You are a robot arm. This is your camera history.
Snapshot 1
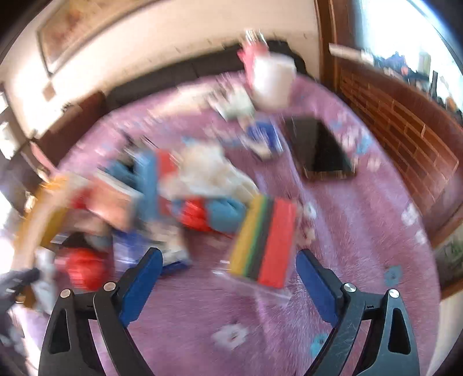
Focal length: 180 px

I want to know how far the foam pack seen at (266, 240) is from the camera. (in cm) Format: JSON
{"answer_cm": 14}

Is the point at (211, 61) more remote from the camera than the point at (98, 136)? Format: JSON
{"answer": true}

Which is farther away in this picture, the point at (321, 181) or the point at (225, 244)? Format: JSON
{"answer": "point at (321, 181)"}

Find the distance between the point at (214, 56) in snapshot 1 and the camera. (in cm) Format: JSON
{"answer_cm": 110}

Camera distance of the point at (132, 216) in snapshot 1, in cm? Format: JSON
{"answer_cm": 17}

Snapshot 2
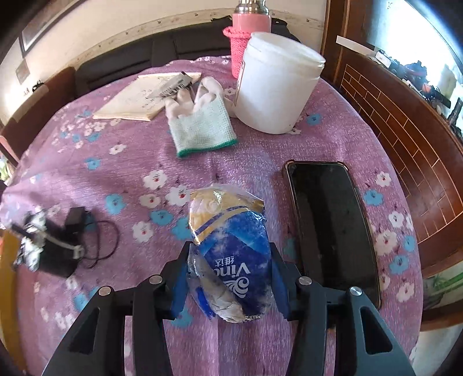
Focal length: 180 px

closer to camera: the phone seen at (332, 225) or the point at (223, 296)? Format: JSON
{"answer": "point at (223, 296)"}

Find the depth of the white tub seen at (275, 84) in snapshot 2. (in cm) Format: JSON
{"answer_cm": 14}

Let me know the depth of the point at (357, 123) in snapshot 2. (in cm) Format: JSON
{"answer_cm": 17}

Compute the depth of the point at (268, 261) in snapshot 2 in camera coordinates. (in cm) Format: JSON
{"answer_cm": 10}

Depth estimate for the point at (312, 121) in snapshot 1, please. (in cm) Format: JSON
{"answer_cm": 27}

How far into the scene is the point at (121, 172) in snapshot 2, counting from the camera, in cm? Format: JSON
{"answer_cm": 18}

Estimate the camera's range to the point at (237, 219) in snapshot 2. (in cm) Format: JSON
{"answer_cm": 10}

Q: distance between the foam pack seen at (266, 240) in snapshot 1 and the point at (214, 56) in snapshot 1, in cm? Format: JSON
{"answer_cm": 155}

